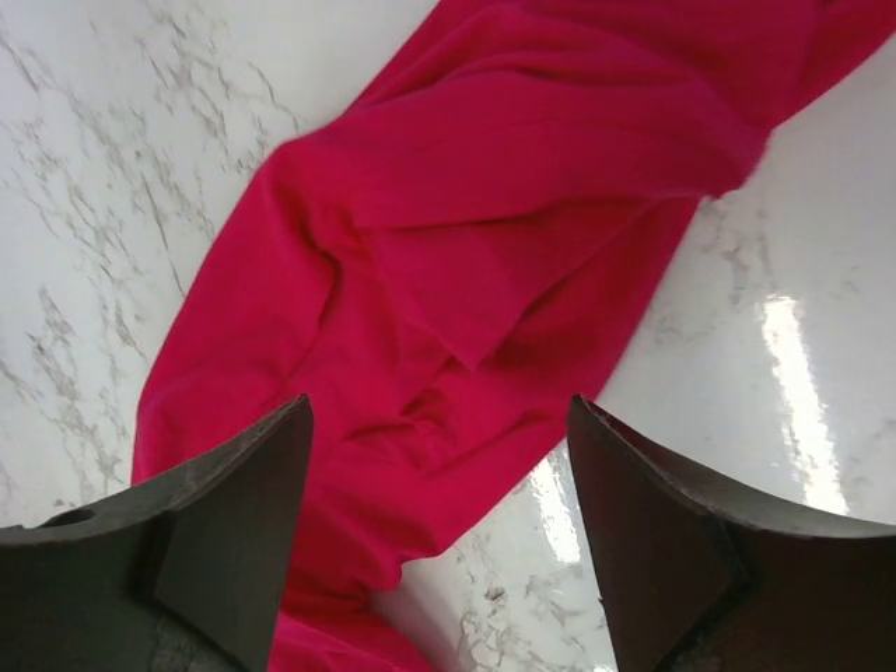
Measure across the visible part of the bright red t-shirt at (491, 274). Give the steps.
Real size ≈ 17.3 cm
Edges: (296, 140), (617, 360)
Apparent size = √((617 - 296)² + (360 - 140)²) = 389 px
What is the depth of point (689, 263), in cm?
21.8
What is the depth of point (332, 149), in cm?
24.2
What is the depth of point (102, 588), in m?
0.06
